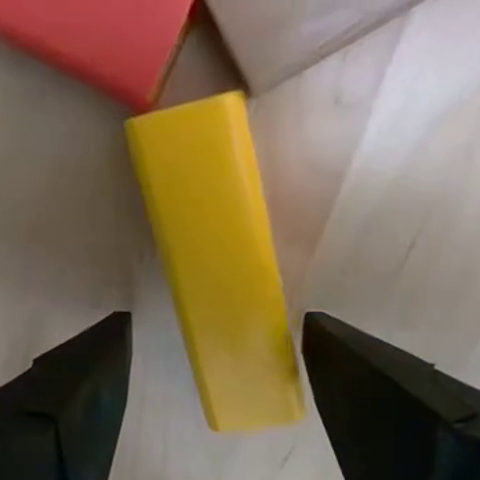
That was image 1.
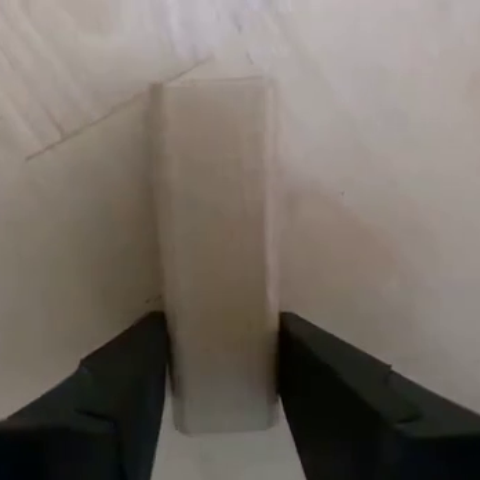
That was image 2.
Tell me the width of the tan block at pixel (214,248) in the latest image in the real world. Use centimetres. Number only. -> 2.3
